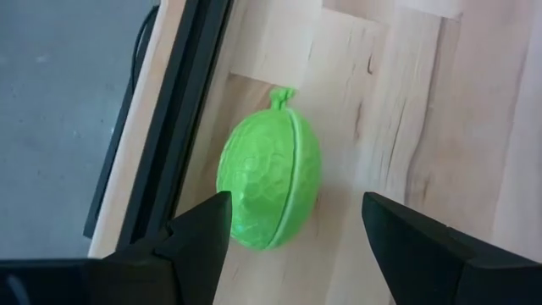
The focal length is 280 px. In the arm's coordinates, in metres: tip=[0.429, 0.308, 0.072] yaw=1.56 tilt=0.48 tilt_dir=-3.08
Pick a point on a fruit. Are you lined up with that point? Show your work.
Fruit: pixel (269, 191)
Spot straight below the gripper: (297, 202)
Error right in the picture ≈ -0.012 m
Error up in the picture ≈ 0.005 m
Picture right, in the arm's axes = (cos(yaw), sin(yaw)) = (cos(1.56), sin(1.56)) = (0.011, 1.000)
Picture up, in the arm's axes = (-sin(yaw), cos(yaw)) = (-1.000, 0.011)
Move = error right · picture right + error up · picture up = -0.012 · (0.011, 1.000) + 0.005 · (-1.000, 0.011) = (-0.005, -0.012) m
Target = tip + move = (0.429, 0.308) + (-0.005, -0.012) = (0.424, 0.296) m
Length of the move = √((-0.005)² + (-0.012)²) = 0.013 m
Lined up (within 0.02 m)? 0.013 < 0.02, so yes
